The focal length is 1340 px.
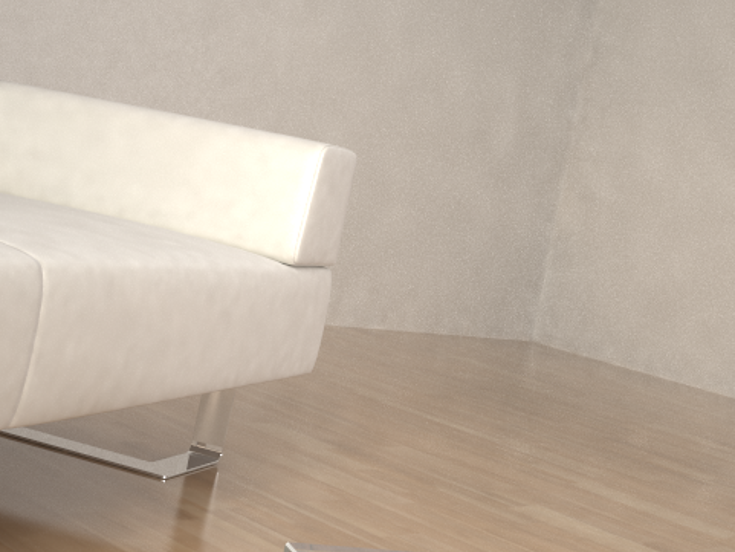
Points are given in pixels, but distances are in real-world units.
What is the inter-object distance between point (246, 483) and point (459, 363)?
2.23 meters

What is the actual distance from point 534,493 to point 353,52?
2374 millimetres

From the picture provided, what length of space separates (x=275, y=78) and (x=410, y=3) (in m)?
0.67

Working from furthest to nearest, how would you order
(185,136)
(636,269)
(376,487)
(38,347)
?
(636,269) > (376,487) > (185,136) > (38,347)

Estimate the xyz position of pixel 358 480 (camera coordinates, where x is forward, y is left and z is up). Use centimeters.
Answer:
(248, 1, -36)

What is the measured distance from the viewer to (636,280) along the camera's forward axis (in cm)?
536

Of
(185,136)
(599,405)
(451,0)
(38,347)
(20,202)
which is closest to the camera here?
(38,347)

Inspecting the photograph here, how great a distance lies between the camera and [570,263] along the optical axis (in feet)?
18.4

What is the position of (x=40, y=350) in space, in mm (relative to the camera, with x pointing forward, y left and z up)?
(1529, 357, -79)

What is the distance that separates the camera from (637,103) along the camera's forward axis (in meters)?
5.42

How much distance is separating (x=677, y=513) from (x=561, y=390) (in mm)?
1556

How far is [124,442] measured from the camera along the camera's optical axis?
244 centimetres

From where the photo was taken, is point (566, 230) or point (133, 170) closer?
point (133, 170)

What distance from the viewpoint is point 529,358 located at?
502cm

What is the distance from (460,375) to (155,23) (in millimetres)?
1425

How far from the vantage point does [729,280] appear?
507cm

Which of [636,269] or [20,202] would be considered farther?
[636,269]

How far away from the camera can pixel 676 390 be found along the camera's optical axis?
4.90 meters

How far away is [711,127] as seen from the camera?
5172 mm

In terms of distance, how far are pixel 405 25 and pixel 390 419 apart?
2069 mm

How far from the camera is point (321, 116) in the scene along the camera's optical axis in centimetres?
462

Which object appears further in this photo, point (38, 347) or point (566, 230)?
point (566, 230)

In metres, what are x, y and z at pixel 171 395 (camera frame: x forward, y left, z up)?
(1.87, 0.26, -0.16)
